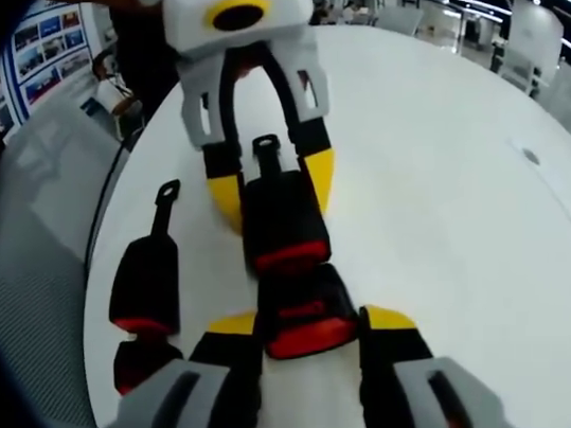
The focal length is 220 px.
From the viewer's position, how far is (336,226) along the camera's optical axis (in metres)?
0.16

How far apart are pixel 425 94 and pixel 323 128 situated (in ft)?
1.01

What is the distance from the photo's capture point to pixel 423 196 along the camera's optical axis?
0.17 m

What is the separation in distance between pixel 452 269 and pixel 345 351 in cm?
9.5

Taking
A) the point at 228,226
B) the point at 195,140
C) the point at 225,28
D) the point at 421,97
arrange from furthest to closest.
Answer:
1. the point at 421,97
2. the point at 228,226
3. the point at 195,140
4. the point at 225,28

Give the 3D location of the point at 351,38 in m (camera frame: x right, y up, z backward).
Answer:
(0.256, 0.737, -0.691)

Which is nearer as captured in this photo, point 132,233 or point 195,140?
point 195,140

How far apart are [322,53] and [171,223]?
1.949 feet

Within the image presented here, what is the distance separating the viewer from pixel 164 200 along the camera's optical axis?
20.3cm

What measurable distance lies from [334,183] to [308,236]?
0.269ft

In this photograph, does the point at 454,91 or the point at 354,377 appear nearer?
the point at 354,377

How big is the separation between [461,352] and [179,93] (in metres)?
0.65

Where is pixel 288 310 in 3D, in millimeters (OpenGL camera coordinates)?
(1, -48, -103)

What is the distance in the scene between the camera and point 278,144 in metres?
0.23

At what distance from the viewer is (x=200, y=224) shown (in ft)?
0.60

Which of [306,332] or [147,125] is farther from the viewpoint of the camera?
[147,125]

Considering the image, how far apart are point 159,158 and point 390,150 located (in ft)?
0.95

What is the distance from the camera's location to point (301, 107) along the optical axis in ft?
0.43

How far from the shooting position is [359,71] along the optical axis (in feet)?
1.24

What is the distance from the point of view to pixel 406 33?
889 mm

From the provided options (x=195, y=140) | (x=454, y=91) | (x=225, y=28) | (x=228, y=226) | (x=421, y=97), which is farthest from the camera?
(x=454, y=91)

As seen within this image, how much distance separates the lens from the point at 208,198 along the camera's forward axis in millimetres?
201

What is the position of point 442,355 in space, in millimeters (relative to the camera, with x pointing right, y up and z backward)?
(94, -89, -91)
